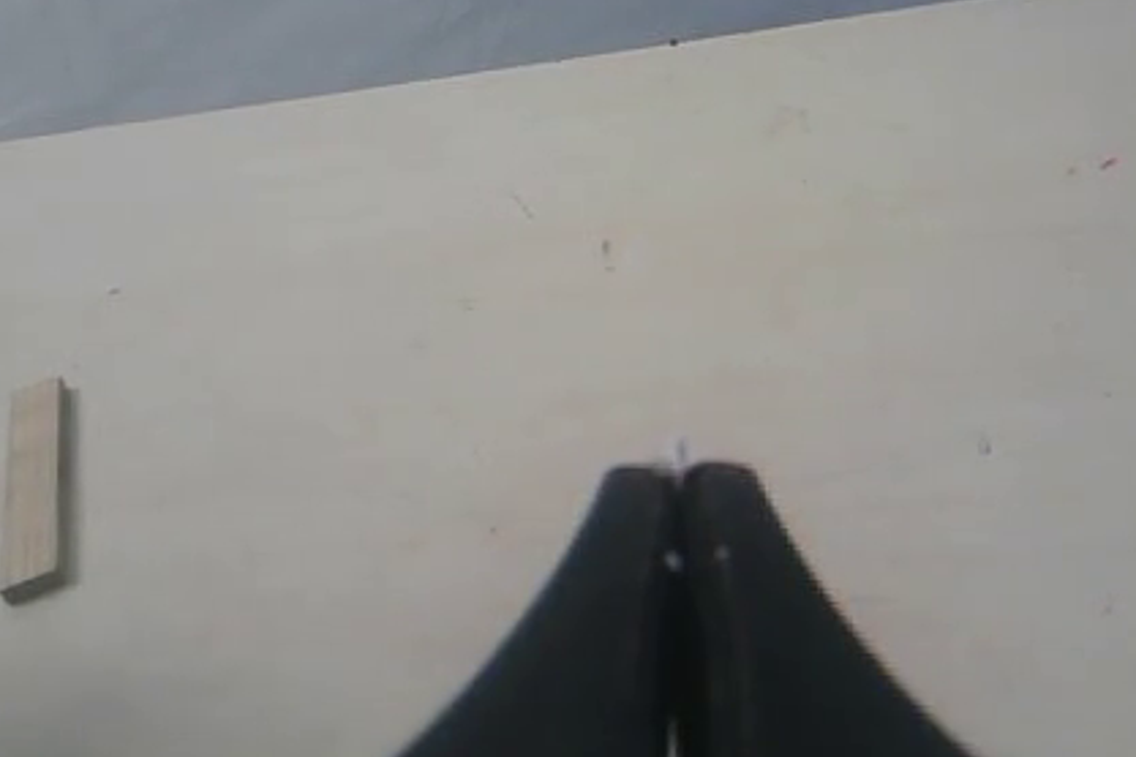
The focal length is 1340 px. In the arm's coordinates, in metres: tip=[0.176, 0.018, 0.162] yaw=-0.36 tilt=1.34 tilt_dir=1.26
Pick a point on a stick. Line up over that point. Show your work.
Stick: pixel (36, 486)
Going straight down, the gripper lands: below the picture
Gap right in the picture ≈ -0.261 m
Gap up in the picture ≈ 0.252 m
Picture right, in the arm's axes = (cos(yaw), sin(yaw)) = (cos(-0.36), sin(-0.36)) = (0.936, -0.352)
Picture up, in the arm's axes = (-sin(yaw), cos(yaw)) = (0.352, 0.936)
Move = gap right * picture right + gap up * picture up = -0.261 * (0.936, -0.352) + 0.252 * (0.352, 0.936) = (-0.156, 0.328) m
Target = tip + move = (0.176, 0.018) + (-0.156, 0.328) = (0.020, 0.346) m
Length of the move = sqrt((-0.156)^2 + 0.328^2) = 0.363 m
Lined up to begin with (within 0.02 m)? 0.363 >= 0.02, so no
